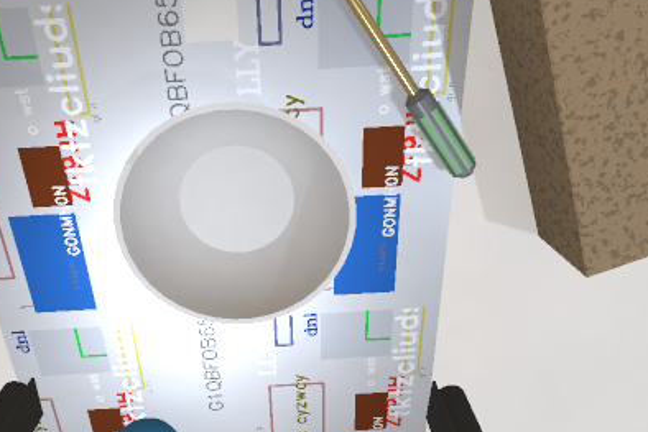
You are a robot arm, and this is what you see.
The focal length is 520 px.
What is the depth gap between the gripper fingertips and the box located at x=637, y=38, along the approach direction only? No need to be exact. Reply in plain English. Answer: The forward offset of the box located at x=637, y=38 from the gripper's fingertips along the tool axis is 11 cm.
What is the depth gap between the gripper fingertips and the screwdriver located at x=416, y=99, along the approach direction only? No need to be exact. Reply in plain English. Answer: The forward offset of the screwdriver located at x=416, y=99 from the gripper's fingertips along the tool axis is 14 cm.
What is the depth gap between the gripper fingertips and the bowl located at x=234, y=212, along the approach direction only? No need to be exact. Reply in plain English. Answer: The forward offset of the bowl located at x=234, y=212 from the gripper's fingertips along the tool axis is 14 cm.
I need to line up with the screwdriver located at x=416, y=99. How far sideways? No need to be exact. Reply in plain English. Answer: The arm's lateral step to align the jaws with the screwdriver located at x=416, y=99 is 7 cm right.
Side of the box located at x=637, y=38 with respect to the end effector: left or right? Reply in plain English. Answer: The lateral correction needed for the box located at x=637, y=38 is to the right.
